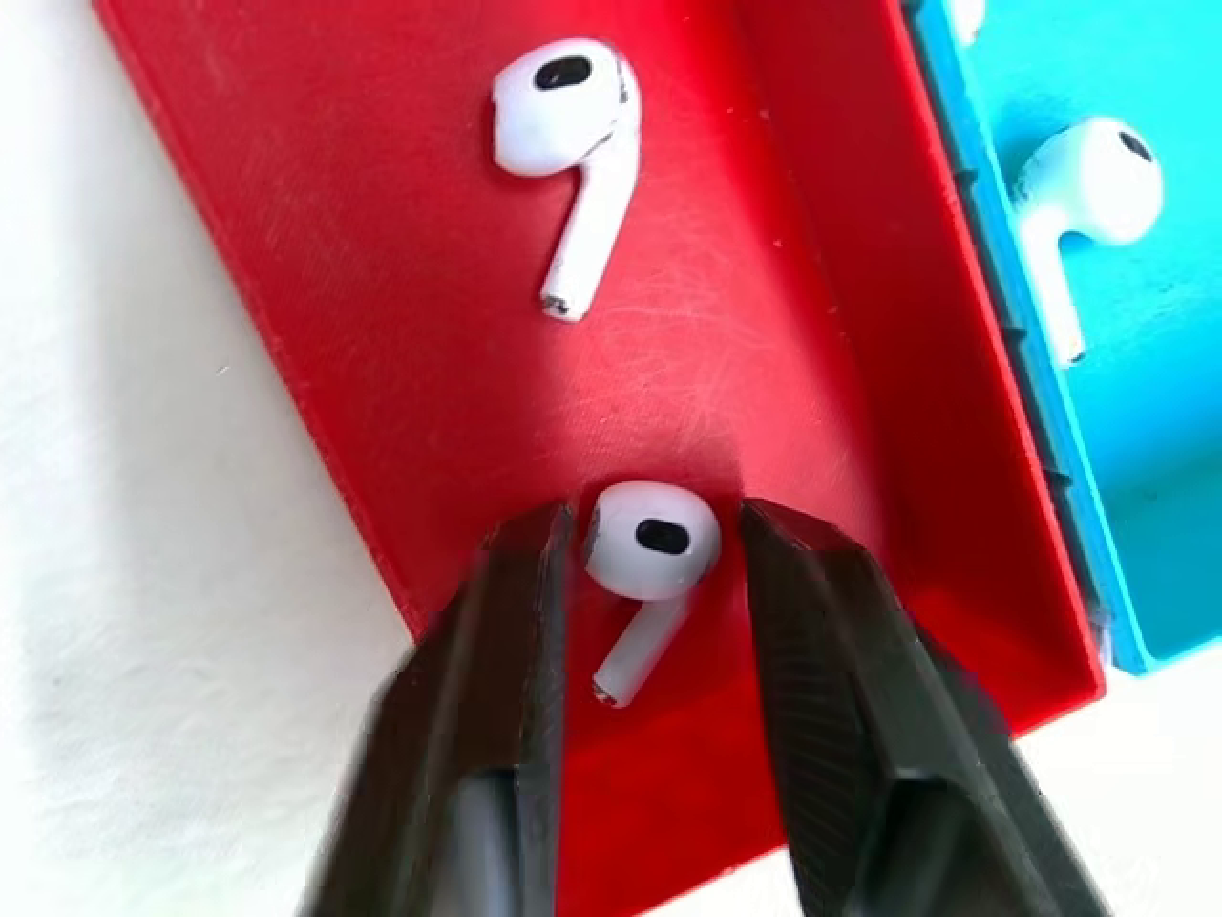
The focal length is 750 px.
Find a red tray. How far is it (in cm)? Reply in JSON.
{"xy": [342, 287], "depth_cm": 9.9}
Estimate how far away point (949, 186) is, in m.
0.084
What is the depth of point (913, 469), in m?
0.110
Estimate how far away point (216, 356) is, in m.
0.099
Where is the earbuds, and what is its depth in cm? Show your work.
Pixel: (648, 545)
Edge pixels: (653, 482), (653, 665)
Apparent size = 665 − 482 = 183 px
Physical size ≈ 2.6 cm
Depth = focal length × physical size ÷ apparent size = 750 × 2.6 ÷ 183 = 10.7 cm
